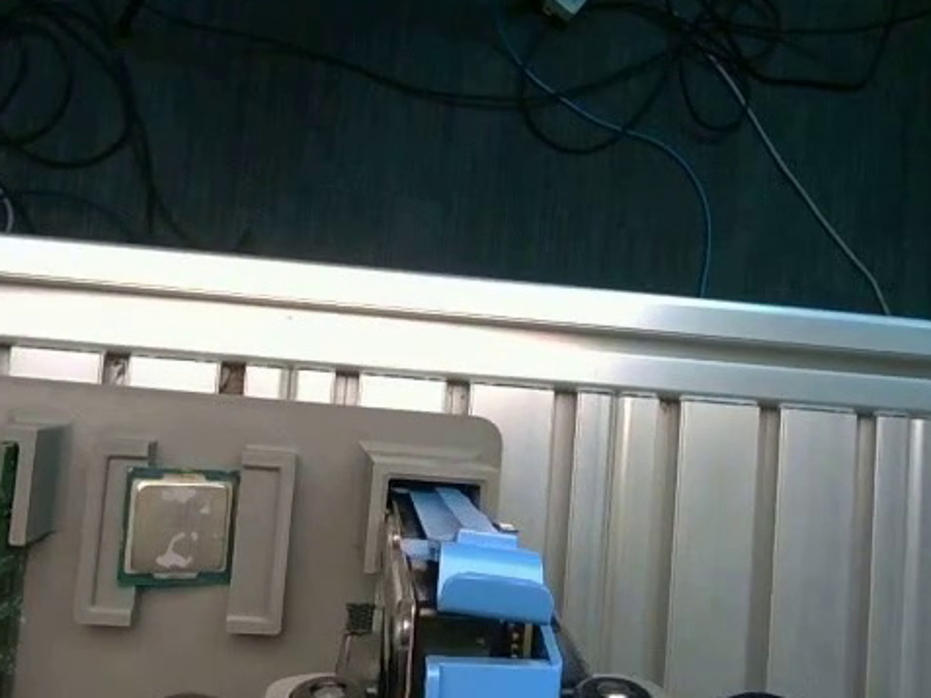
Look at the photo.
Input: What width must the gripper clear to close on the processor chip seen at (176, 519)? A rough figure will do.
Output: About 3 cm across.
